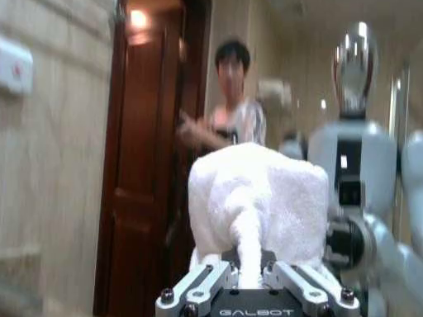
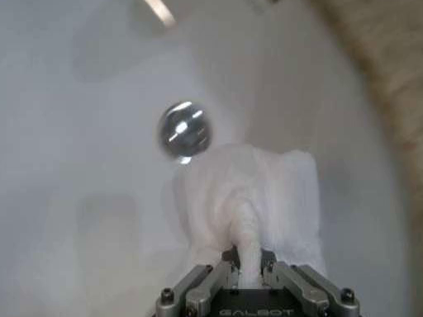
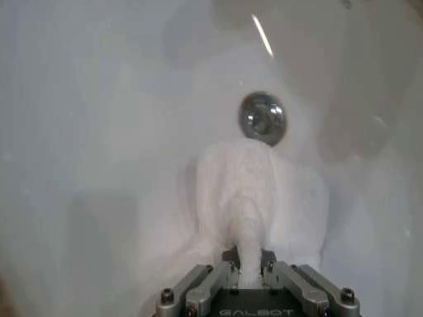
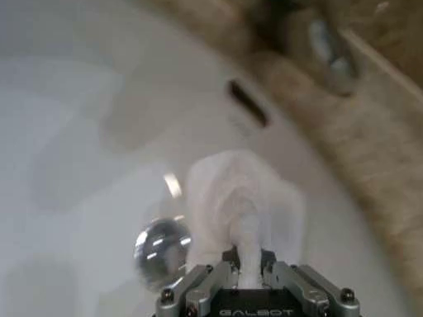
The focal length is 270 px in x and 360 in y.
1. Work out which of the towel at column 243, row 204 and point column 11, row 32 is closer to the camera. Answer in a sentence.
The towel at column 243, row 204 is the nearer one.
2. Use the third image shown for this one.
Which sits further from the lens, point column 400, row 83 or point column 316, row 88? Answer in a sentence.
I think point column 316, row 88.
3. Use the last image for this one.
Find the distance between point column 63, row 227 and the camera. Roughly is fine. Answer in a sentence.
It's about 1 foot away.
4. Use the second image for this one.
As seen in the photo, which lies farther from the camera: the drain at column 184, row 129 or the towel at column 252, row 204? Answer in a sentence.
The drain lies farther out.
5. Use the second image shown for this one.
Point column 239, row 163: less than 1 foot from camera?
yes
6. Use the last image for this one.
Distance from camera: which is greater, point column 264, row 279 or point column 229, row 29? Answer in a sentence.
The more distant is point column 229, row 29.
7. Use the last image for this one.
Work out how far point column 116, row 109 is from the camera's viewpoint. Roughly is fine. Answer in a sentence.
I'd estimate 1 foot.
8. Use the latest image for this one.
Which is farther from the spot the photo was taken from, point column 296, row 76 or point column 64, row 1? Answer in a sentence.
Point column 64, row 1, it's more distant.
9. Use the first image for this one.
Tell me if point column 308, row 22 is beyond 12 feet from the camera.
no
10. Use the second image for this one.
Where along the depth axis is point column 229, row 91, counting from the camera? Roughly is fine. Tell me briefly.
Somewhere near 1 foot.
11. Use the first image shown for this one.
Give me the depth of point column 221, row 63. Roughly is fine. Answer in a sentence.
It's about 5 feet away.
